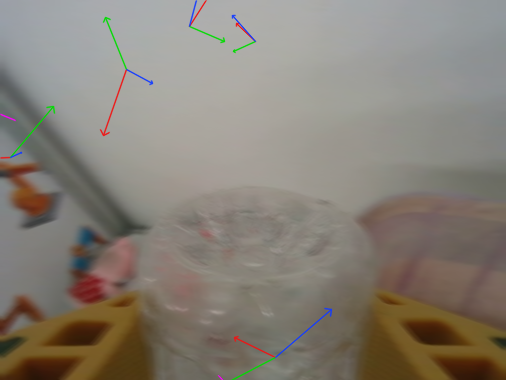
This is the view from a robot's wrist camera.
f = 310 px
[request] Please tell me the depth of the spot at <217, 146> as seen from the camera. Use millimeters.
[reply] 642 mm
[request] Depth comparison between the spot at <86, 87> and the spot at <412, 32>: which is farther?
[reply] The spot at <86, 87>
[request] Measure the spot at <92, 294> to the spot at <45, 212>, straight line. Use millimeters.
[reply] 252 mm
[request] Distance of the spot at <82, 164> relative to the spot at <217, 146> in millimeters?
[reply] 476 mm
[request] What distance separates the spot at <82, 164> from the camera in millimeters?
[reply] 880 mm
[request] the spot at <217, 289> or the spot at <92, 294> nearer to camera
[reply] The spot at <217, 289>
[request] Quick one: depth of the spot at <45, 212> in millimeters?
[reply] 806 mm
